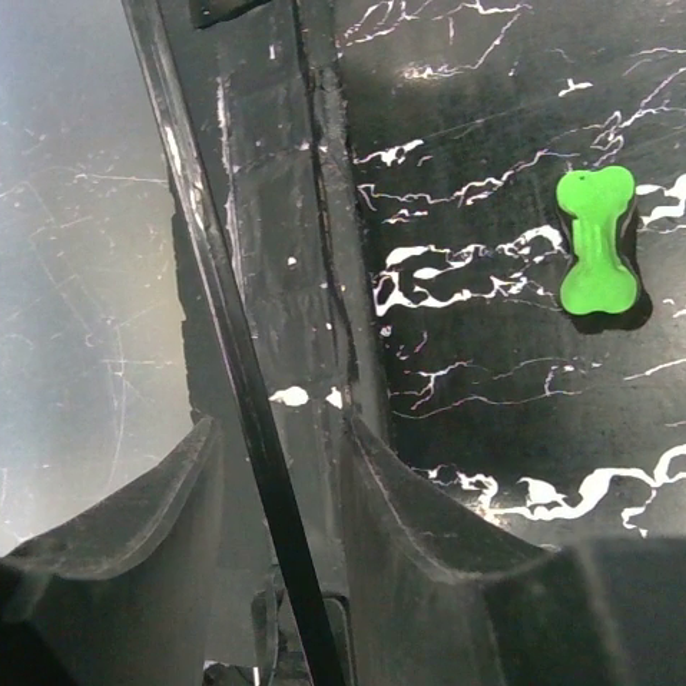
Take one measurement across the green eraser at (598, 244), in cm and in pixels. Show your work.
Physical size: about 7.1 cm
Edges: (596, 171), (600, 311)
Size in the image = sqrt((600 - 596)^2 + (311 - 171)^2) = 140 px
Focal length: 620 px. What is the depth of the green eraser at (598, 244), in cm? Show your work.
Depth = focal length * physical size / size in the image = 620 * 7.1 / 140 = 31.4 cm
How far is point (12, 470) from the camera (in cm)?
54.7
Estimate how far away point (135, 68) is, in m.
0.49
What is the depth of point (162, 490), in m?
0.10
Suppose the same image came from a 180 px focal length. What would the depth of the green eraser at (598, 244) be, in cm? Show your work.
Depth = focal length * physical size / size in the image = 180 * 7.1 / 140 = 9.1 cm
